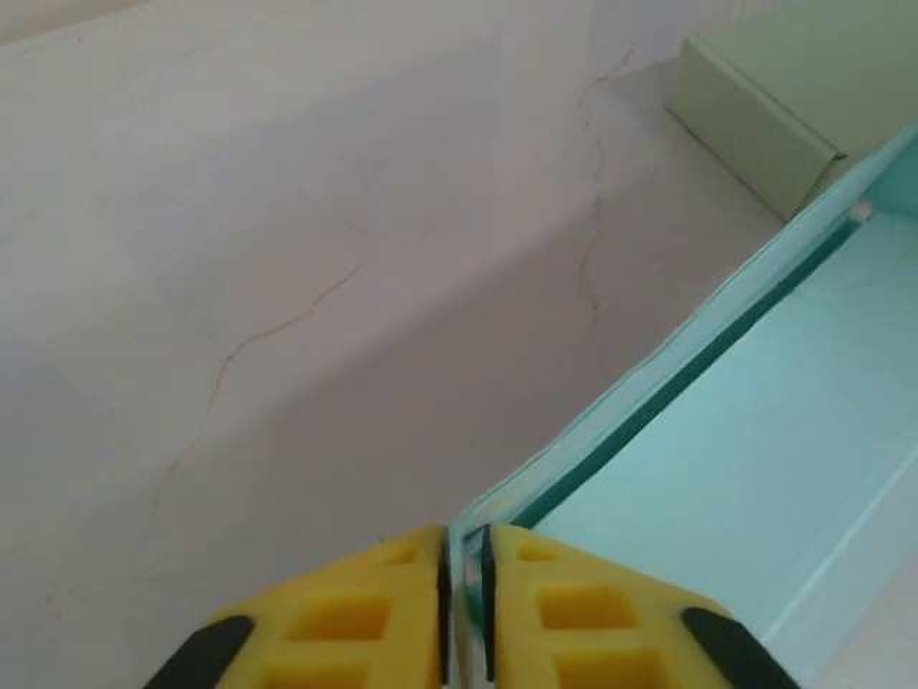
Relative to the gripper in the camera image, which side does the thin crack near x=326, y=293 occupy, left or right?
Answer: Left.
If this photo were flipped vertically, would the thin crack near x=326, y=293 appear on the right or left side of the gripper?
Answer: Left.
